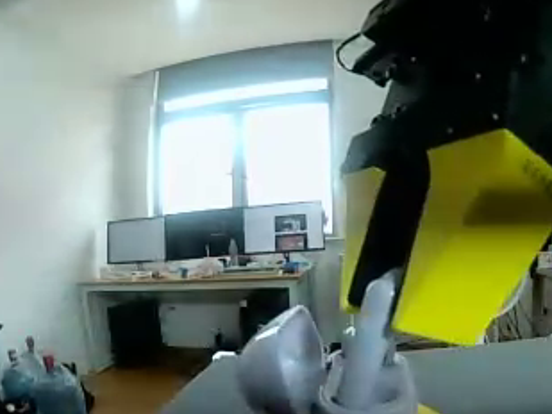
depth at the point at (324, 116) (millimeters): 3035
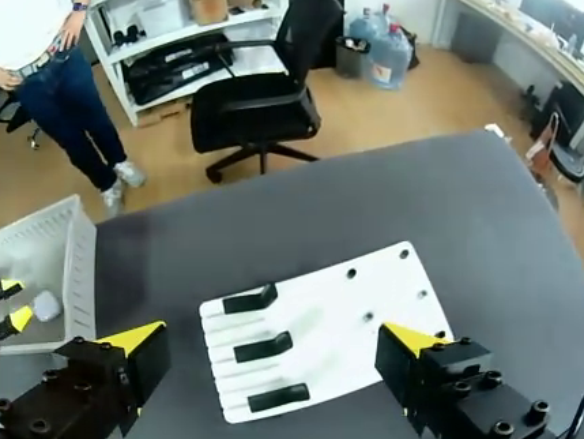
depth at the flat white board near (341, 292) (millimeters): 351
